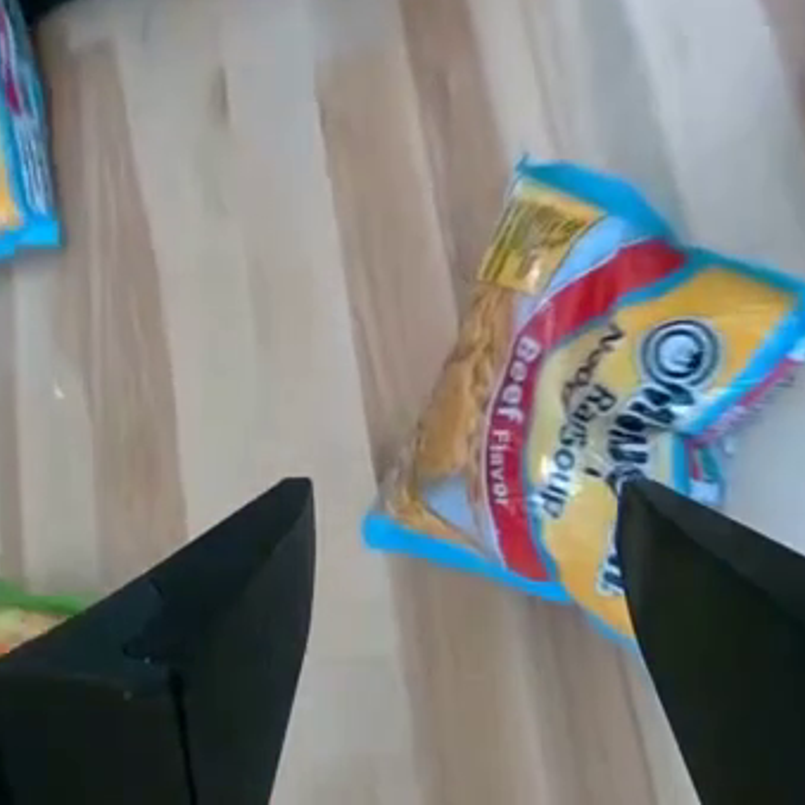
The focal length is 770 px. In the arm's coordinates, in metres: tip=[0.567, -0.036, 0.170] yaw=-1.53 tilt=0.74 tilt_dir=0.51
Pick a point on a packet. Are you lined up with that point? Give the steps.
Packet: pixel (604, 459)
Where the gripper would land, going straight down: (620, 568)
Offset right in the image: about 0.003 m
Offset up in the image: about 0.028 m
Image right, in the arm's axes = (cos(yaw), sin(yaw)) = (cos(-1.53), sin(-1.53)) = (0.041, -0.999)
Image up, in the arm's axes = (-sin(yaw), cos(yaw)) = (0.999, 0.041)
Move = offset right * image right + offset up * image up = 0.003 * (0.041, -0.999) + 0.028 * (0.999, 0.041) = (0.028, -0.002) m
Target = tip + move = (0.567, -0.036) + (0.028, -0.002) = (0.595, -0.038) m
Length of the move = sqrt(0.028^2 + (-0.002)^2) = 0.028 m
Lined up (within 0.02 m)? 0.028 >= 0.02, so no
